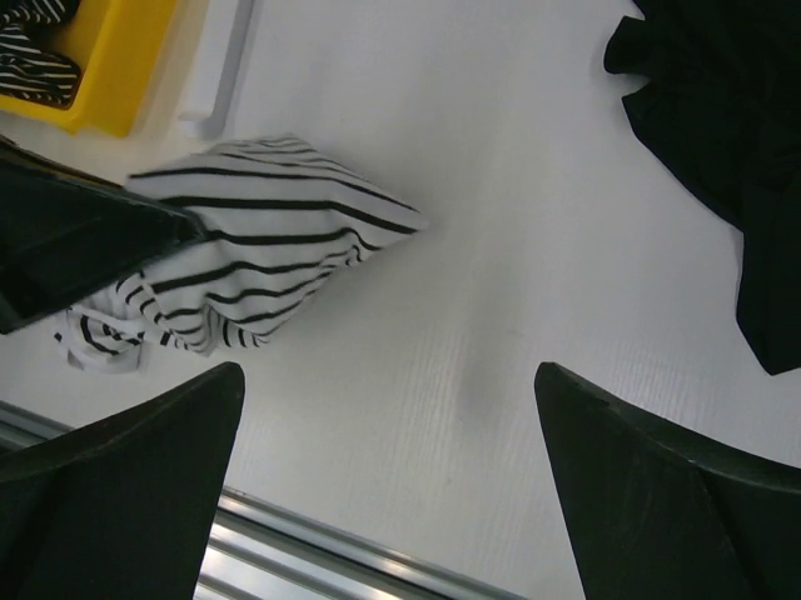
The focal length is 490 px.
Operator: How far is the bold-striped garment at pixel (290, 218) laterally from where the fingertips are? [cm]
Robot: 5.9 cm to the left.
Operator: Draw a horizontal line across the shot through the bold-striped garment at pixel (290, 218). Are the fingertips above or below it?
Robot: Below.
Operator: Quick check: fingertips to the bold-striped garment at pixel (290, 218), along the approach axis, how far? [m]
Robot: Approx. 0.140 m.
